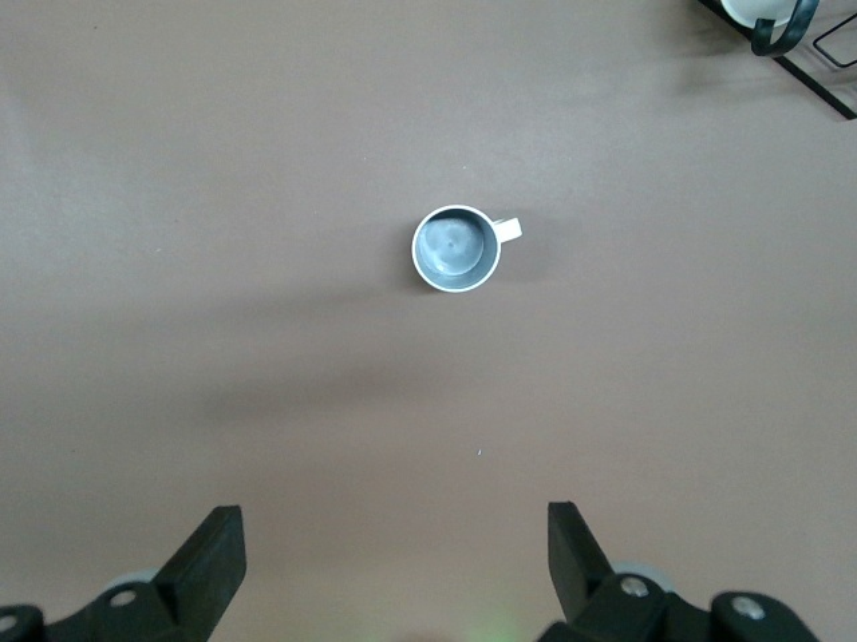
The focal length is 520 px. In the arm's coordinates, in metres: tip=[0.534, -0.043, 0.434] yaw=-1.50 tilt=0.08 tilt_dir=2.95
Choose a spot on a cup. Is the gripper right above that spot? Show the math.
Cup: at (457, 244)
Going straight down, the gripper lands at: (426, 302)
Offset right in the picture ≈ 0.036 m
Offset up in the picture ≈ 0.067 m
Picture right, in the arm's axes = (cos(yaw), sin(yaw)) = (cos(-1.50), sin(-1.50)) = (0.071, -0.997)
Picture up, in the arm's axes = (-sin(yaw), cos(yaw)) = (0.997, 0.071)
Move = offset right × picture right + offset up × picture up = 0.036 × (0.071, -0.997) + 0.067 × (0.997, 0.071) = (0.069, -0.031) m
New position = tip + move = (0.534, -0.043) + (0.069, -0.031) = (0.603, -0.074) m
Distance to move = √(0.069² + (-0.031)²) = 0.076 m
Lined up (within 0.02 m)? 0.076 ≥ 0.02, so no
